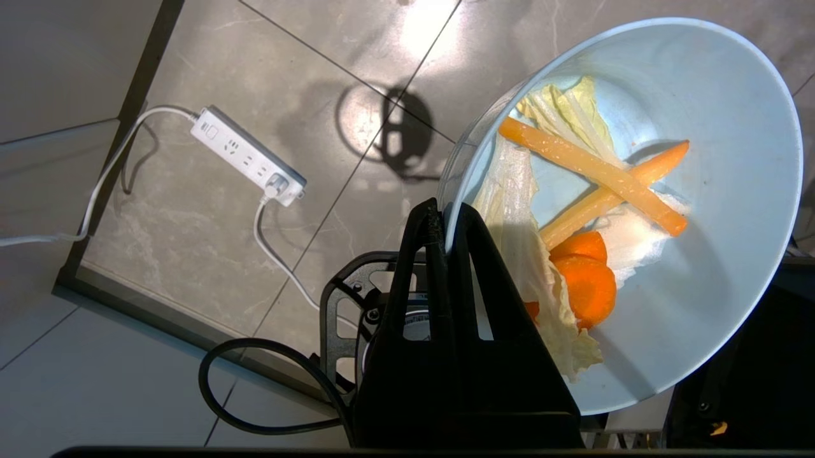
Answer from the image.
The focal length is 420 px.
How wide is the power strip where the fingers would close on it?
1: 2 cm
2: 3 cm
3: 6 cm
Answer: 3: 6 cm
Any idea how far the bowl at (726, 109) is from the power strip at (216, 131)?
1: 141 cm
2: 74 cm
3: 39 cm
Answer: 2: 74 cm
So how long's the power strip?
1: 8 cm
2: 22 cm
3: 13 cm
Answer: 2: 22 cm
The power strip and the bowl: which of them is farther from the lens?
1: the bowl
2: the power strip
Answer: 2: the power strip
